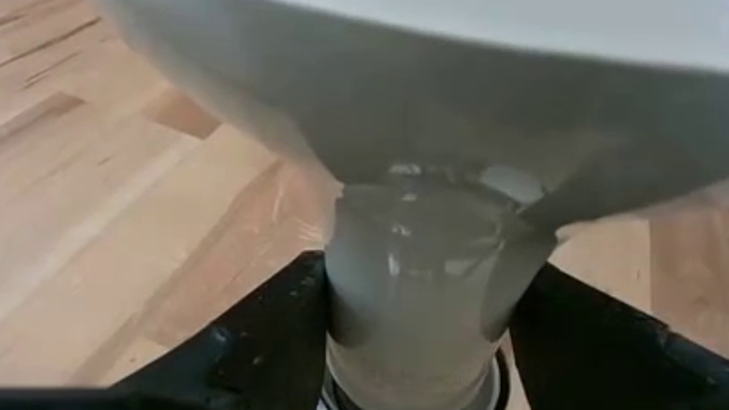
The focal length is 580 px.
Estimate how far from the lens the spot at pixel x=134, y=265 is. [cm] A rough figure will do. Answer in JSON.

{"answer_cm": 22}

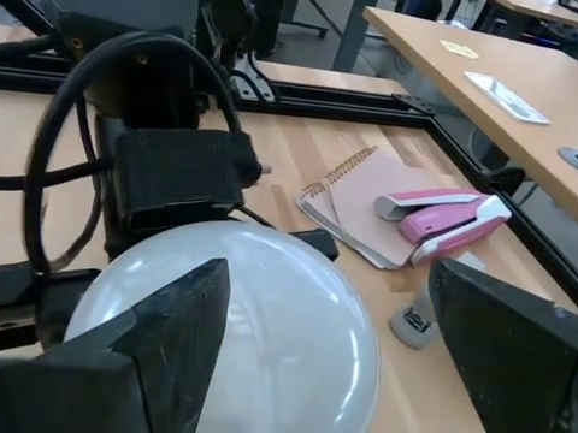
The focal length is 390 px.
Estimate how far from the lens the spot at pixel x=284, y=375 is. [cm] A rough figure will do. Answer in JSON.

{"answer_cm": 12}

